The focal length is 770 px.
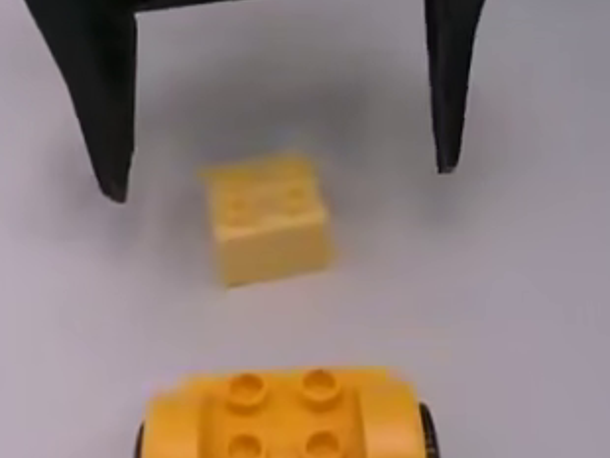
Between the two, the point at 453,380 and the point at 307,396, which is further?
the point at 453,380

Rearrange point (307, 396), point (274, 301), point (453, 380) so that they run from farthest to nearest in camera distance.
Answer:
point (274, 301)
point (453, 380)
point (307, 396)

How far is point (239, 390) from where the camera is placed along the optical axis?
0.554ft

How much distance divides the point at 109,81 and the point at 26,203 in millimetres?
67

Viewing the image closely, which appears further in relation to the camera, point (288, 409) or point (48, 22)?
point (48, 22)

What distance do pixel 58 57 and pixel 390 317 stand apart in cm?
11.7

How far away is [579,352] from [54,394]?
0.449ft

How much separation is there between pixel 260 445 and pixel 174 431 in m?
0.02

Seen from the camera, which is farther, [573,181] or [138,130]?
[138,130]

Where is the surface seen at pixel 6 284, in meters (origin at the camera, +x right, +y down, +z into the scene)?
(-0.092, 0.017, 0.231)

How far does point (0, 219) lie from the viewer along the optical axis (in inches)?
10.06

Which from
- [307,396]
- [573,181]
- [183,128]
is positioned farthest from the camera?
[183,128]

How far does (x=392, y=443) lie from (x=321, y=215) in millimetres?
87

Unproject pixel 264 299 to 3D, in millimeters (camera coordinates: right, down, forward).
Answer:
(-12, 20, 220)

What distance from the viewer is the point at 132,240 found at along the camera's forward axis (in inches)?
9.54

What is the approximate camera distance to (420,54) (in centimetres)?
32.0

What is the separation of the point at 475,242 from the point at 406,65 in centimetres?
10.7

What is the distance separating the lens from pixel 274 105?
0.30 m

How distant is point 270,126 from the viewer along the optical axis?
287 mm

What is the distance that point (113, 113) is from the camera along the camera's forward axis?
0.718 feet

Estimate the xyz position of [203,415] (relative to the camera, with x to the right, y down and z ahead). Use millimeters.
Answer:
(-21, 38, 155)

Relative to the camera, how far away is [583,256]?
0.741 ft

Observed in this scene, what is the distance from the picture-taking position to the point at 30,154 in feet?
0.93
